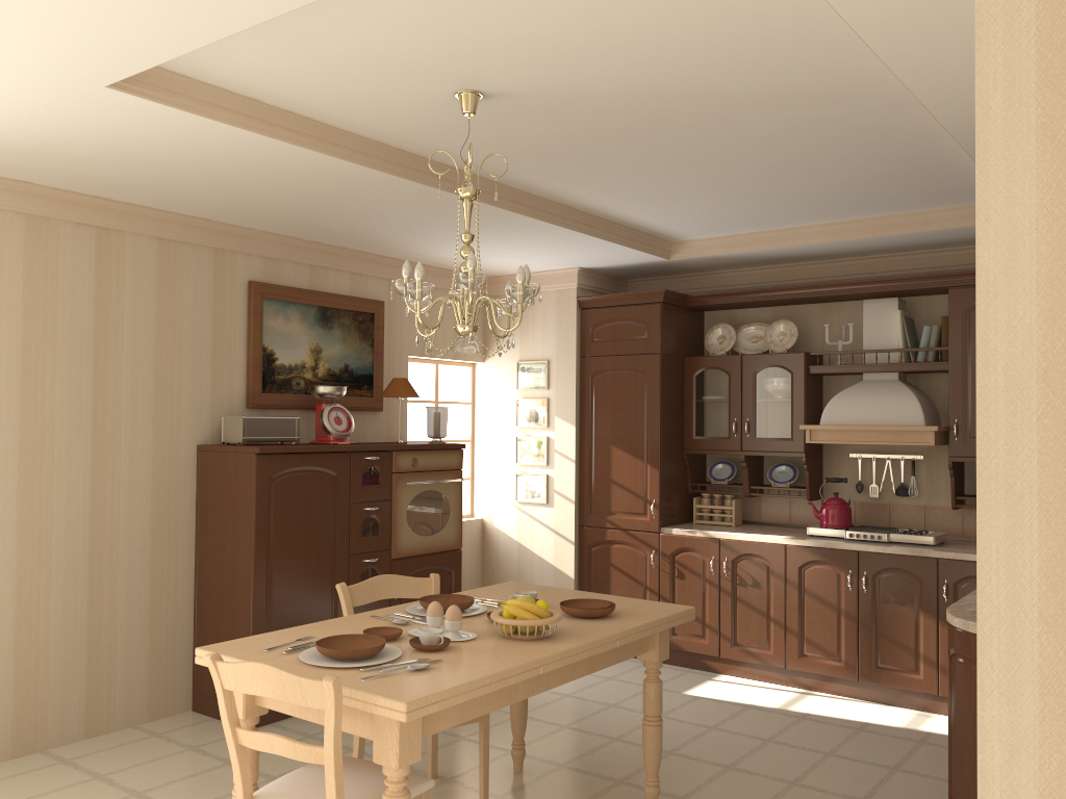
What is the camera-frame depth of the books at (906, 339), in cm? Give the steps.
Edge pixels: (903, 310), (906, 362)
Actual span across the view ~ 30.1 cm
Apparent span = sqrt((906 - 903)**2 + (362 - 310)**2) = 52 px
Focal length ~ 920 px
Depth = focal length * actual span / apparent span = 920 * 30.1 / 52 = 532.5 cm
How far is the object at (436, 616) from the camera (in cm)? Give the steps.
Edge pixels: (435, 600), (435, 629)
Actual span across the view ~ 9.6 cm
Apparent span = 629 - 600 = 29 px
Depth = focal length * actual span / apparent span = 920 * 9.6 / 29 = 304.6 cm
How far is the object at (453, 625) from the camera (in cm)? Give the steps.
Edge pixels: (452, 605), (454, 640)
Actual span across the view ~ 11.6 cm
Apparent span = sqrt((454 - 452)**2 + (640 - 605)**2) = 35 px
Depth = focal length * actual span / apparent span = 920 * 11.6 / 35 = 304.9 cm
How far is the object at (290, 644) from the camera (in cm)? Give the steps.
Edge pixels: (264, 649), (314, 638)
Actual span across the view ~ 16.0 cm
Apparent span = sqrt((314 - 264)**2 + (649 - 638)**2) = 51 px
Depth = focal length * actual span / apparent span = 920 * 16.0 / 51 = 288.6 cm
